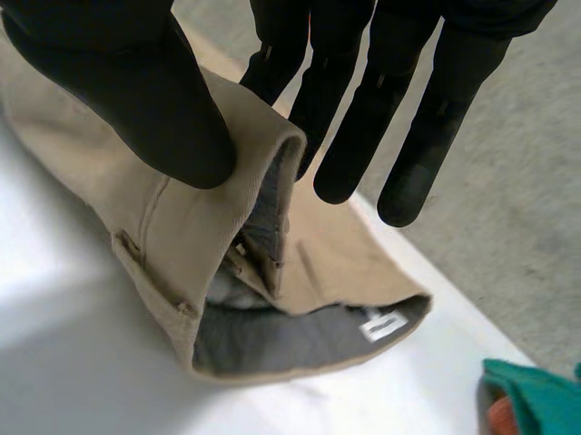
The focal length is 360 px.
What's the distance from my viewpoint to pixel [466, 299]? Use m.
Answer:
approx. 0.625 meters
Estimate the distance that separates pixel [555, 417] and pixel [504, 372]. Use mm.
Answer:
approx. 124 millimeters
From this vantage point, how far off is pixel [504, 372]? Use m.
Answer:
approx. 0.375 meters
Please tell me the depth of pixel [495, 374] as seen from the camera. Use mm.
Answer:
approx. 368 millimeters
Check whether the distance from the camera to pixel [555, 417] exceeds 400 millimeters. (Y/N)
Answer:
N
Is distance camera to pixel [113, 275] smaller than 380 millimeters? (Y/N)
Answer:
Y
